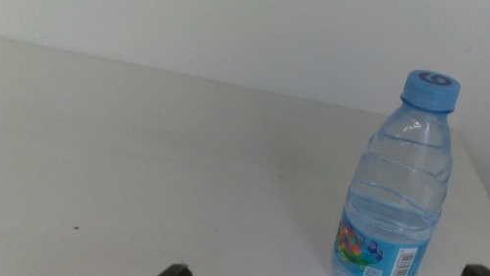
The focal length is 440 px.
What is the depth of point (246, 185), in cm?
41.7
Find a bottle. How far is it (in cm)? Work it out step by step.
Pixel: (397, 186)
Edge pixels: (355, 173), (444, 198)
Size in the image = √((444 − 355)² + (198 − 173)²) = 92 px
True size ≈ 5.8 cm
Depth = focal length × true size / size in the image = 440 × 5.8 / 92 = 27.7 cm
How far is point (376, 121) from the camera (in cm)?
60.5
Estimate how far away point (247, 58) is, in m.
0.61
